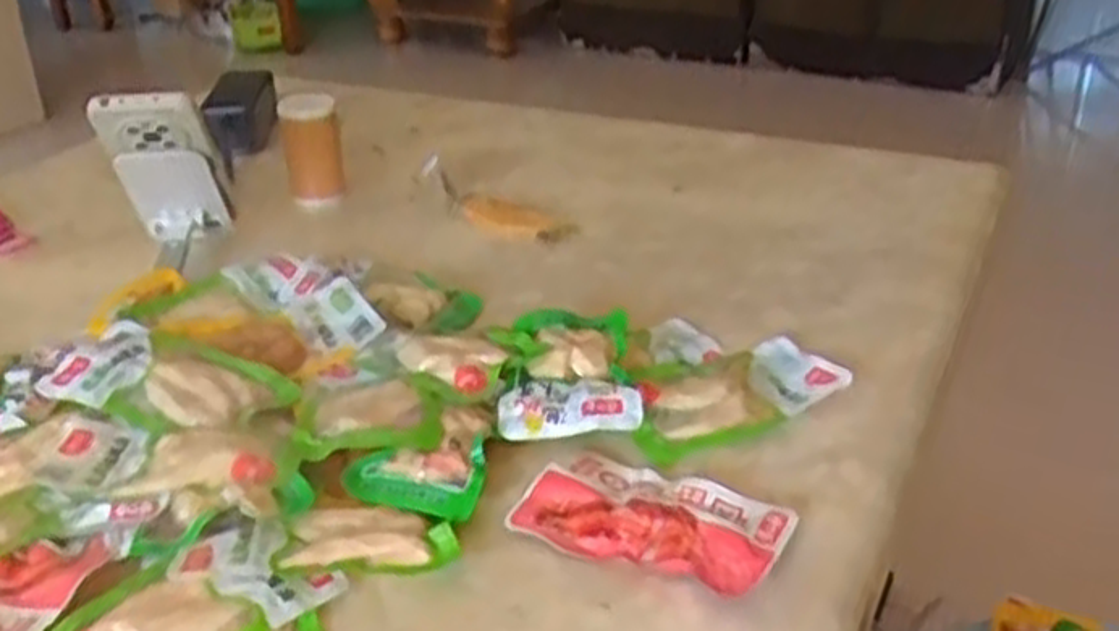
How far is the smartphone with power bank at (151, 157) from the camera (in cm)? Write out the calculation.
Opposite edges: (126, 93), (201, 234)
Physical size ≈ 11.9 cm
Size in pixels = √((201 - 126)² + (234 - 93)²) = 160 px
Focal length ≈ 1150 px
Distance from the camera = focal length · physical size / size in pixels = 1150 · 11.9 / 160 = 85.5 cm
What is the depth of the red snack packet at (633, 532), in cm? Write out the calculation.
Opposite edges: (525, 489), (781, 555)
Physical size ≈ 14.0 cm
Size in pixels = √((781 - 525)² + (555 - 489)²) = 264 px
Distance from the camera = focal length · physical size / size in pixels = 1150 · 14.0 / 264 = 61.0 cm
